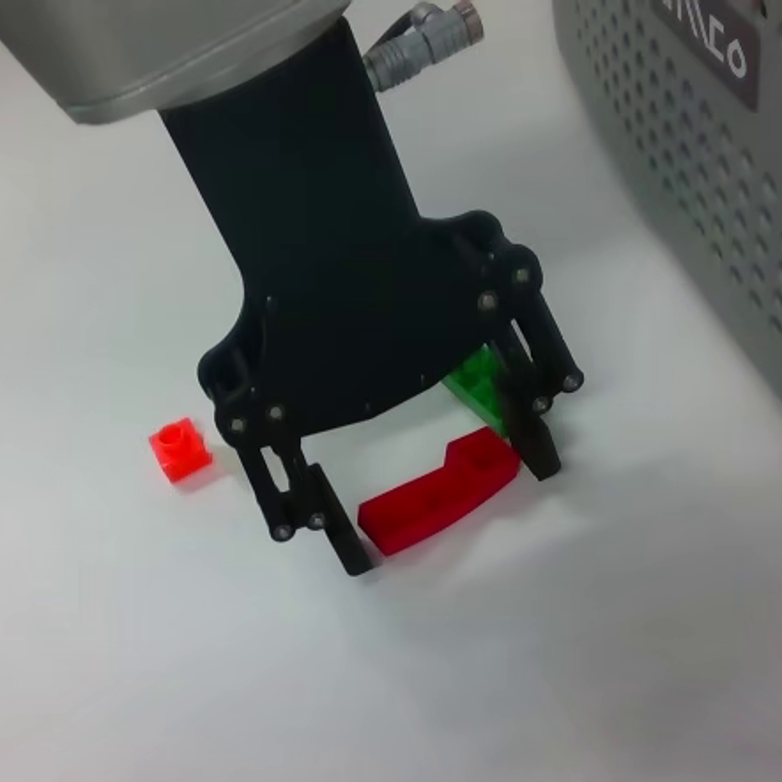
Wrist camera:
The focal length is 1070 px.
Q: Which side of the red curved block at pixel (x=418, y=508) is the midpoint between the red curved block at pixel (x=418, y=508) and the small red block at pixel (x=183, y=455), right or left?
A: left
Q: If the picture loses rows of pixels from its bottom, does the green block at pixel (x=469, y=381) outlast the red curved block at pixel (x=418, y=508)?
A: yes
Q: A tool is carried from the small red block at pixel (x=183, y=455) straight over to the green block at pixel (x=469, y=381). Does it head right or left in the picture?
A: right
